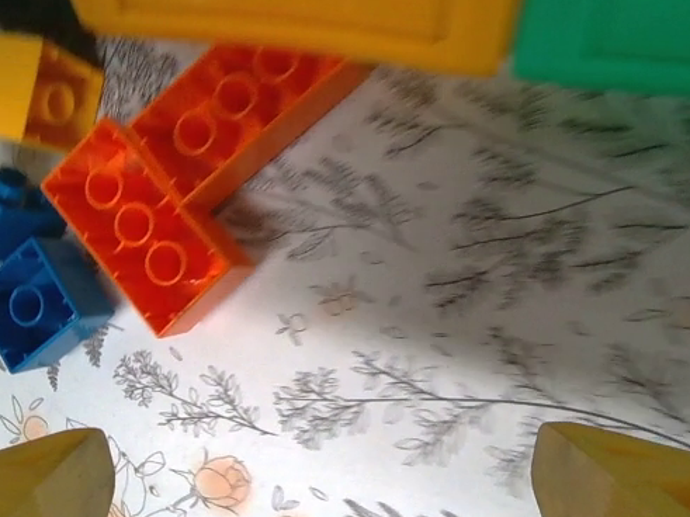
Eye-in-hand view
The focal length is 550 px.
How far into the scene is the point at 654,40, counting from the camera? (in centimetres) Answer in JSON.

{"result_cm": 11.7}

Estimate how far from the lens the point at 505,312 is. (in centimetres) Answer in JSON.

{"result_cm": 16.1}

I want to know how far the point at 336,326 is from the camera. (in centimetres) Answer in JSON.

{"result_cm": 17.0}

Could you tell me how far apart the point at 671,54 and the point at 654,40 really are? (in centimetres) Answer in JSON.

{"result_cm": 0.5}

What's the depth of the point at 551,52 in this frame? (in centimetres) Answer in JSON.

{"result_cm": 12.4}

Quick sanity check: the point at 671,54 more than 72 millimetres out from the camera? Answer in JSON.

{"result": true}

